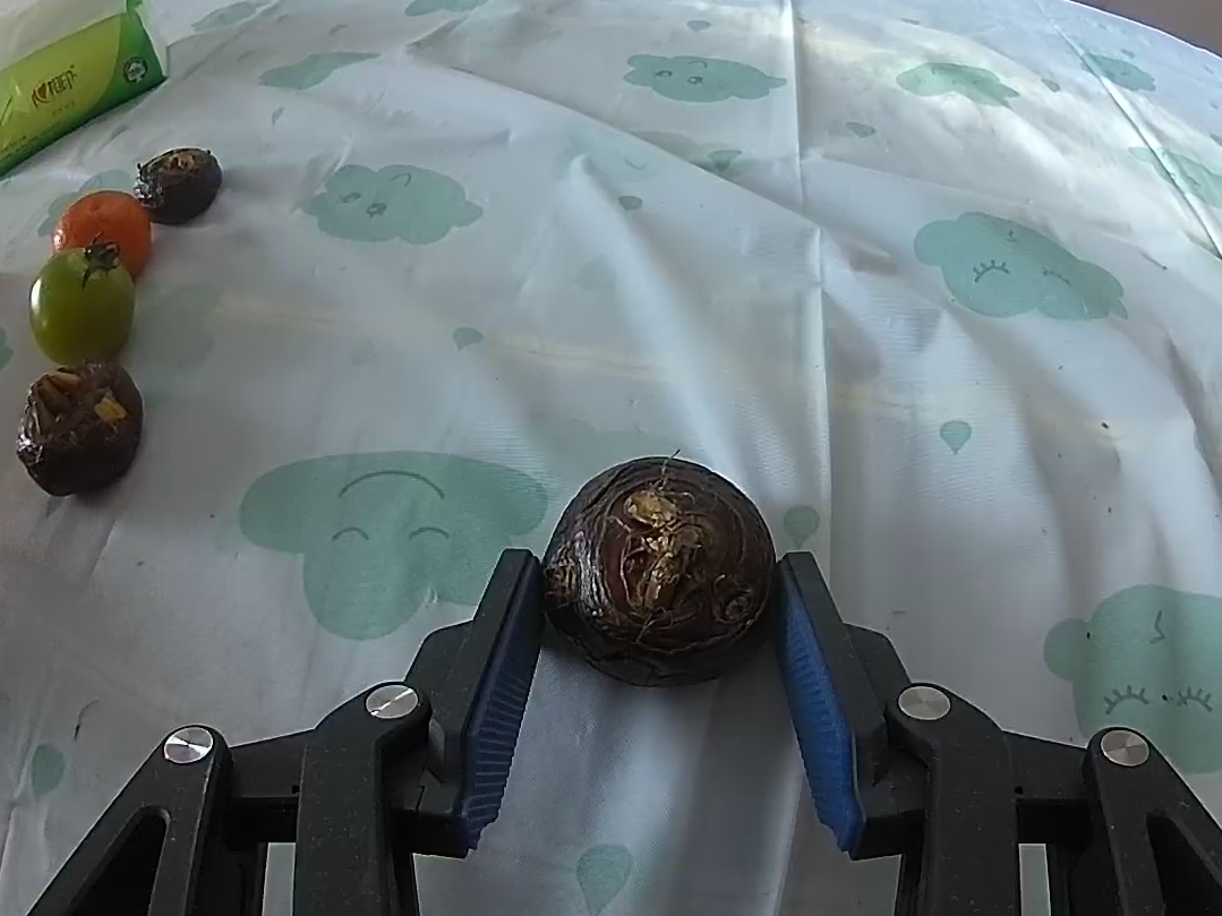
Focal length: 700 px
(1) How wide is the dark brown fruit at pixel <659, 564> where the fingers would close on it? In cm, please. Roughly is fine. Tell me briefly.
Solution: Probably around 4 cm.
(2) Which is nearest the camera out of the dark brown fruit at pixel <659, 564> and the green tomato? Answer in a sentence.
Solution: That would be the dark brown fruit.
(3) Kindly provide the distance between the green tomato at pixel <80, 304> and the dark brown fruit at pixel <659, 564>. In cm, please. Roughly is fine. Tell me briefly.
Solution: 18 cm
